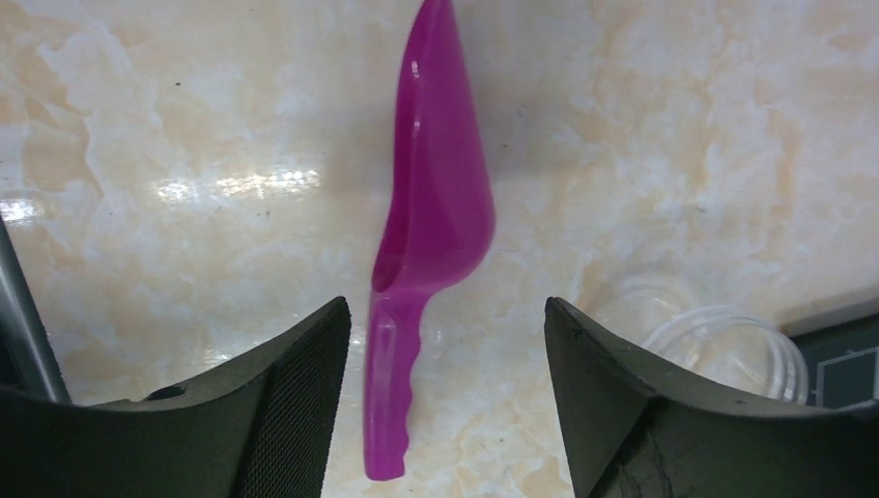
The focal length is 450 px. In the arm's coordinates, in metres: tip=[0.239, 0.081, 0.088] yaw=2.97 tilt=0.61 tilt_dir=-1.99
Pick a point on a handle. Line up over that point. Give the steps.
Handle: pixel (395, 313)
Where the gripper would land: (434, 280)
Gap right in the picture ≈ -0.015 m
Gap up in the picture ≈ -0.019 m
Picture right, in the arm's axes = (cos(yaw), sin(yaw)) = (cos(2.97), sin(2.97)) = (-0.985, 0.171)
Picture up, in the arm's axes = (-sin(yaw), cos(yaw)) = (-0.171, -0.985)
Move = gap right · picture right + gap up · picture up = -0.015 · (-0.985, 0.171) + (-0.019) · (-0.171, -0.985) = (0.018, 0.016) m
Goal = tip + move = (0.239, 0.081) + (0.018, 0.016) = (0.257, 0.097) m
Length of the move = √(0.018² + 0.016²) = 0.024 m
Lined up before the move (within 0.02 m)? 0.024 ≥ 0.02, so no
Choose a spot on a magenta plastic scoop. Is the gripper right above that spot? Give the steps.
Magenta plastic scoop: pixel (441, 218)
Where the gripper would land: (434, 280)
Gap right in the picture ≈ 0.002 m
Gap up in the picture ≈ 0.025 m
Picture right, in the arm's axes = (cos(yaw), sin(yaw)) = (cos(2.97), sin(2.97)) = (-0.985, 0.171)
Picture up, in the arm's axes = (-sin(yaw), cos(yaw)) = (-0.171, -0.985)
Move = gap right · picture right + gap up · picture up = 0.002 · (-0.985, 0.171) + 0.025 · (-0.171, -0.985) = (-0.006, -0.024) m
Goal = tip + move = (0.239, 0.081) + (-0.006, -0.024) = (0.233, 0.057) m
Length of the move = √((-0.006)² + (-0.024)²) = 0.025 m
Lined up (within 0.02 m)? 0.025 ≥ 0.02, so no
